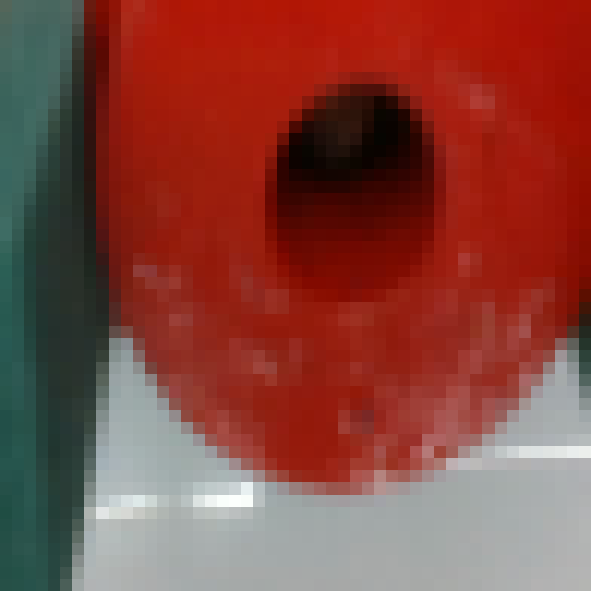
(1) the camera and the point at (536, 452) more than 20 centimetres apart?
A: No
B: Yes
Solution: B
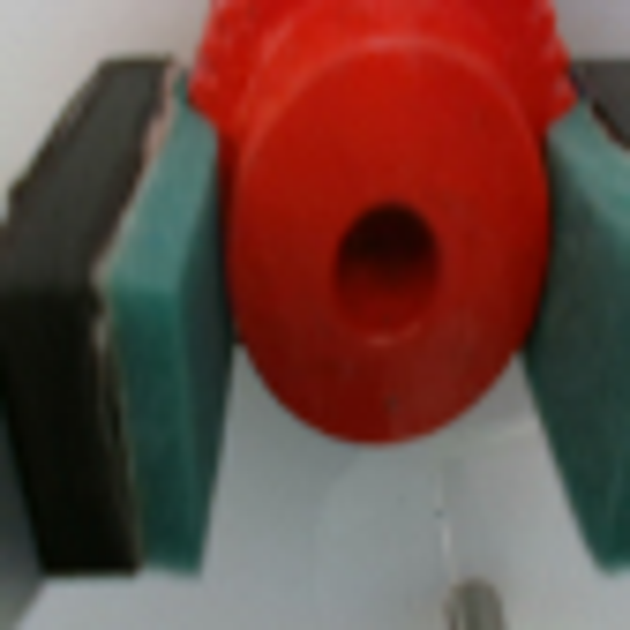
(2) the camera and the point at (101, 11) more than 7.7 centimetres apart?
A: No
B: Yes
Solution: B
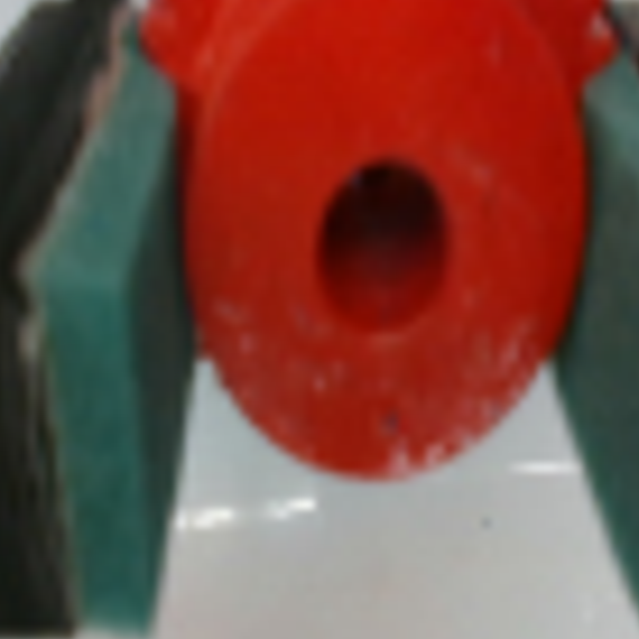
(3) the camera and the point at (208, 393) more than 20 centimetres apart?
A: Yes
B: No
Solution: A
